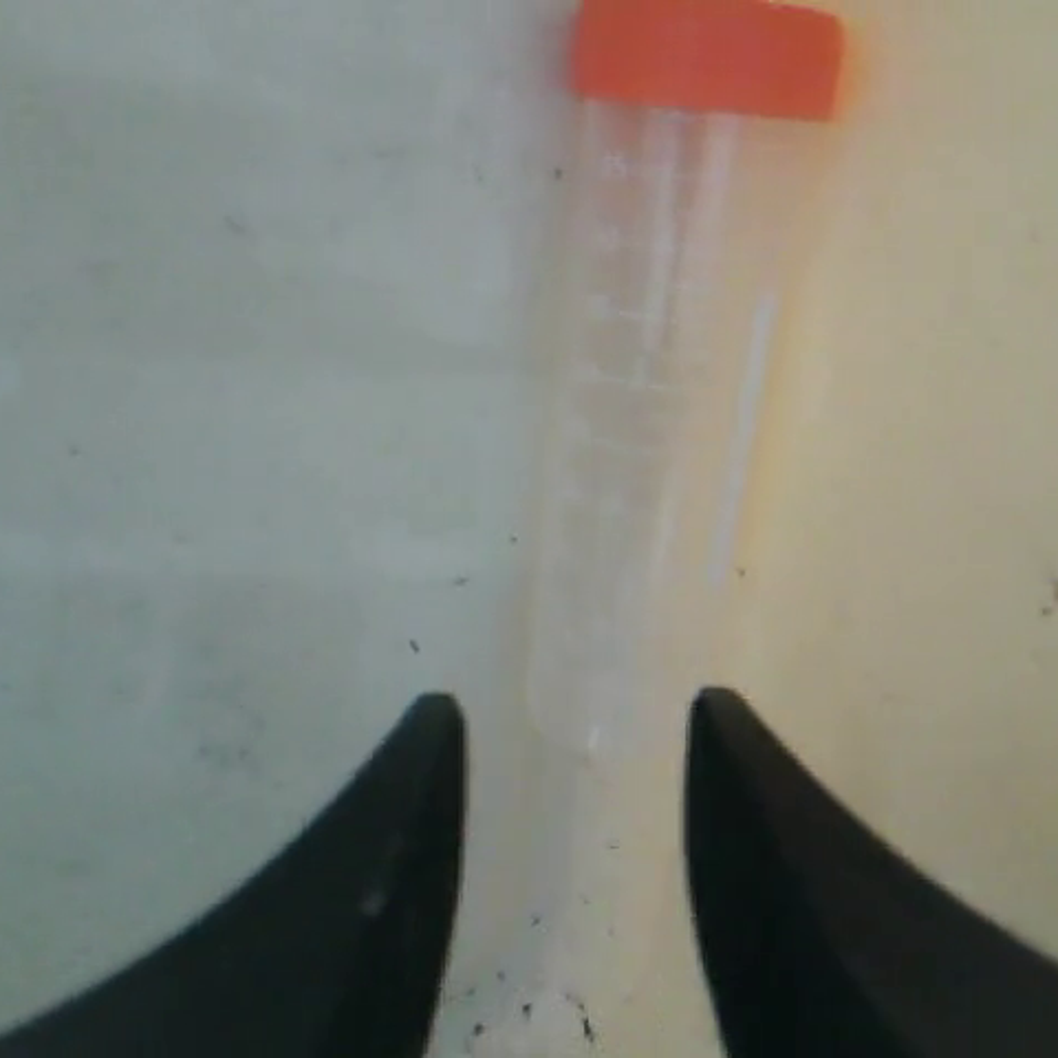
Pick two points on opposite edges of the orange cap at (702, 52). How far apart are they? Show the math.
Physical size: about 3.4 cm
Edge pixels: (574, 41), (838, 65)
Size in pixels = sqrt((838 - 574)^2 + (65 - 41)^2) = 265 px
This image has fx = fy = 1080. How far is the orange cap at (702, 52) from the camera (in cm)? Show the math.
Distance from the camera = focal length * physical size / size in pixels = 1080 * 3.4 / 265 = 13.9 cm
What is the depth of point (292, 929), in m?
0.072
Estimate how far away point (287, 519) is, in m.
0.154
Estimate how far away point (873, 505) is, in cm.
13.8
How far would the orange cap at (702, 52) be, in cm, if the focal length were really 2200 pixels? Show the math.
Distance from the camera = focal length * physical size / size in pixels = 2200 * 3.4 / 265 = 28.2 cm
